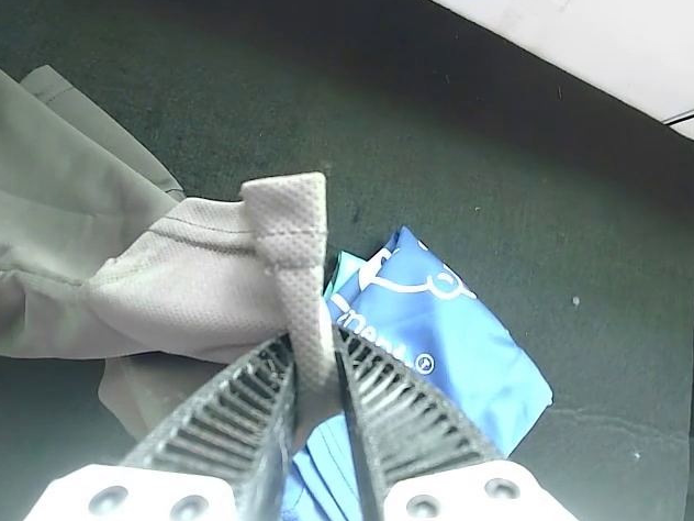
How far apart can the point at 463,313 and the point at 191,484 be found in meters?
0.29

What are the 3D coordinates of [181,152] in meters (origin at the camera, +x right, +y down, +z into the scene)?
(-0.111, -0.073, 0.334)

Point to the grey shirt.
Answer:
(113, 269)

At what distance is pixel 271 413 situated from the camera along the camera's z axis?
9.9cm

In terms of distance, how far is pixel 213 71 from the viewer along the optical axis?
1.153 feet

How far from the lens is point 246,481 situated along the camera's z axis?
83 mm

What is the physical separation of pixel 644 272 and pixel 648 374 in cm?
9.6

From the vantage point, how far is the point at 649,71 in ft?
1.56

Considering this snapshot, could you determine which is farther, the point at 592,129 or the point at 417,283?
the point at 592,129

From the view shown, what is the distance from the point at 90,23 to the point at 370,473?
35.2 cm

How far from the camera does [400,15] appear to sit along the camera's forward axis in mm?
422

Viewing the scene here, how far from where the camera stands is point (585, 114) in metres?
0.49

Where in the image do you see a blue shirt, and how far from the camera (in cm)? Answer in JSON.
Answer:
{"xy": [454, 346], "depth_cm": 33.8}

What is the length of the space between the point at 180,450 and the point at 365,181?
0.32 m

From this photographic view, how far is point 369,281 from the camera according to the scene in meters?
0.34

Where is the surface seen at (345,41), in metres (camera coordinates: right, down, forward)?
(-0.001, -0.175, 0.397)

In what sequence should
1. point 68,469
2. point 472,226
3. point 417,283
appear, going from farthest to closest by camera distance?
1. point 472,226
2. point 417,283
3. point 68,469

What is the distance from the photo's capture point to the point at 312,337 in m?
0.12

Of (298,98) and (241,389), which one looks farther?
(298,98)
